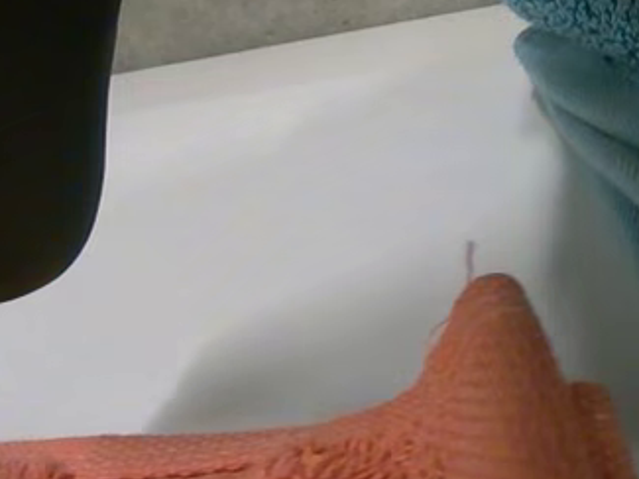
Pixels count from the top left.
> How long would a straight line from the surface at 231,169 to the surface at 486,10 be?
27.0 centimeters.
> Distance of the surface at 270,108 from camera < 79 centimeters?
Yes.
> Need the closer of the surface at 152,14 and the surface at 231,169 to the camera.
The surface at 231,169.
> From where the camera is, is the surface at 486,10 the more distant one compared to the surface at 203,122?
Yes.
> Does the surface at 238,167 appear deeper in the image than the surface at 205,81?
No.
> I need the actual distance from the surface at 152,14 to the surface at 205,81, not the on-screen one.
14.4 centimeters.
